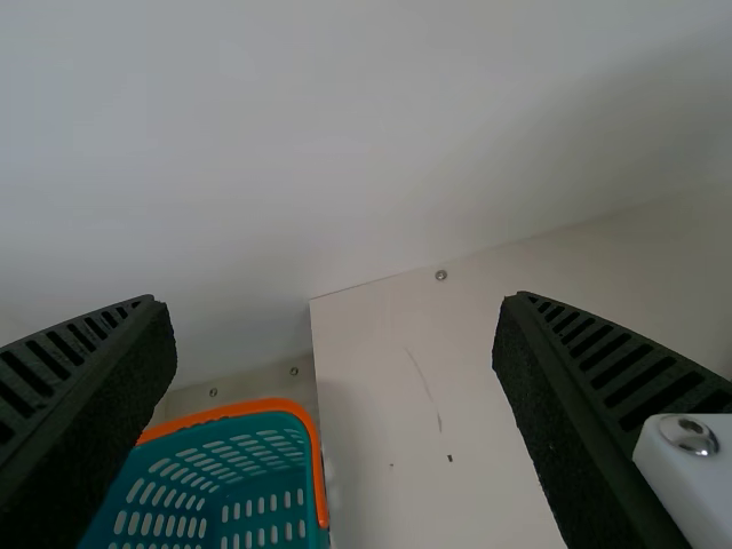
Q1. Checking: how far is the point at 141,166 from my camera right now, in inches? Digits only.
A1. 15.1

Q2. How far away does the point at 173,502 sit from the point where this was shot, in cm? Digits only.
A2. 53.6

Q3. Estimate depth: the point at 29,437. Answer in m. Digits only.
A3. 0.069

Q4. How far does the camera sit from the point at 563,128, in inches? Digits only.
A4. 16.2

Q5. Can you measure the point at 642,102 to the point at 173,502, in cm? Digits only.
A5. 66.4

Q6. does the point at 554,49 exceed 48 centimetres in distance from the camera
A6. No.

